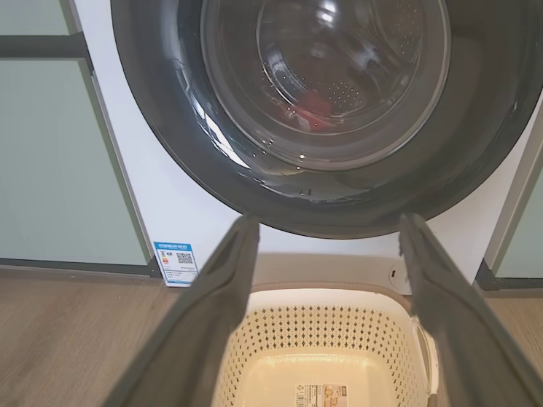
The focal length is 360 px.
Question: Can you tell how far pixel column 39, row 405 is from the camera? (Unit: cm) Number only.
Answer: 64.8

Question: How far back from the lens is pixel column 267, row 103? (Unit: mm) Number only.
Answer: 503

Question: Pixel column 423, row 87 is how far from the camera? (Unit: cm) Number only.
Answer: 41.6

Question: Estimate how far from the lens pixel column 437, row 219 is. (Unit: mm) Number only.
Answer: 551

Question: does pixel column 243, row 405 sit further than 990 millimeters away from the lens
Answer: No.

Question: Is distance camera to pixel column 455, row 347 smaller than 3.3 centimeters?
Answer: No.

